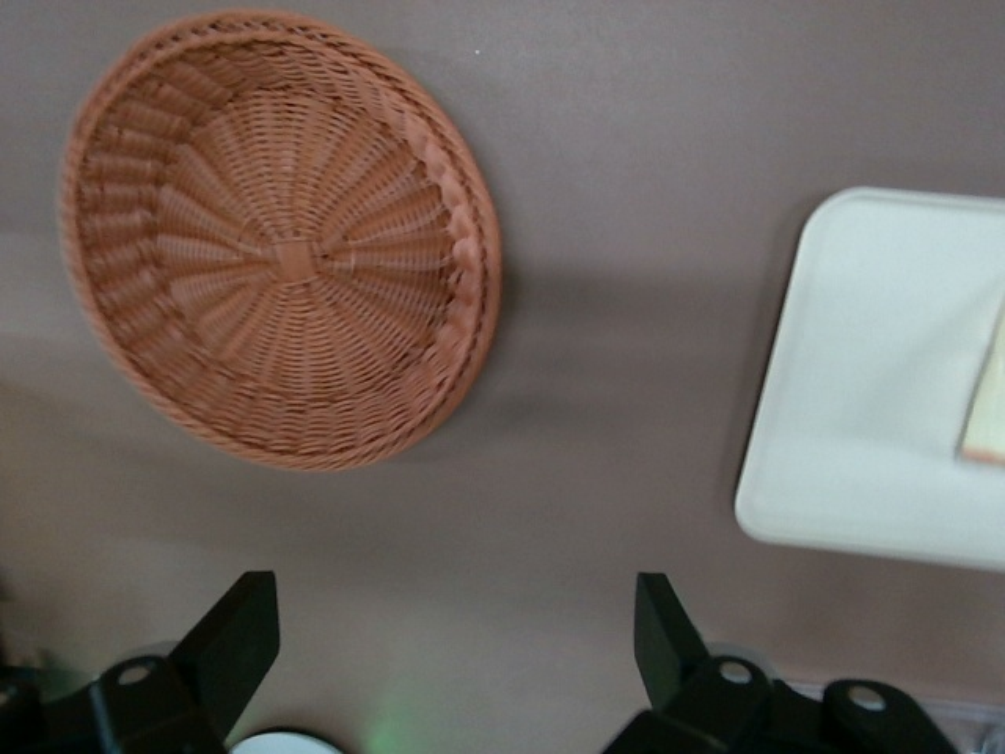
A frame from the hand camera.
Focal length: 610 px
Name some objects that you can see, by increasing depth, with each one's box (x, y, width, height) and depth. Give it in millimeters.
- white tray: [736, 188, 269, 382]; 419 mm
- brown wicker basket: [63, 11, 438, 459]; 431 mm

